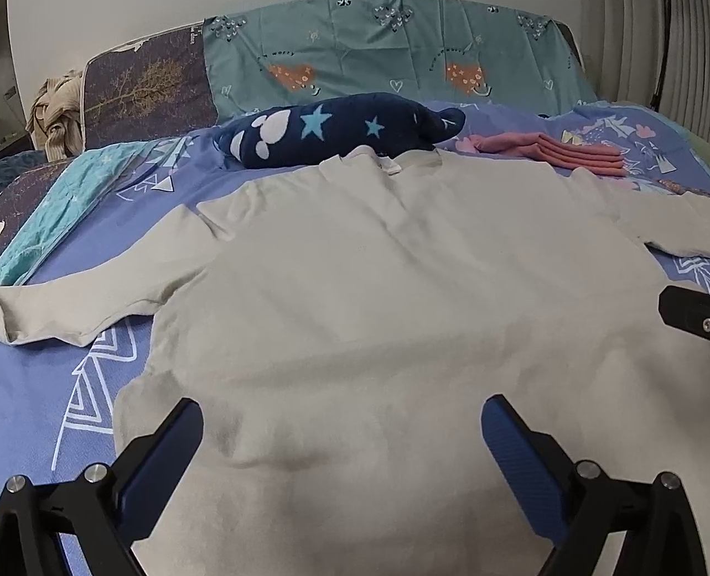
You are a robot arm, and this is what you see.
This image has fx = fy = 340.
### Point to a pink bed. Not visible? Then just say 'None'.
None

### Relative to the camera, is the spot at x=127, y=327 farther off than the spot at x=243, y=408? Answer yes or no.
Yes.

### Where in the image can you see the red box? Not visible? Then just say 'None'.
None

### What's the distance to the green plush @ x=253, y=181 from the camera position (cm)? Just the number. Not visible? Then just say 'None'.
None

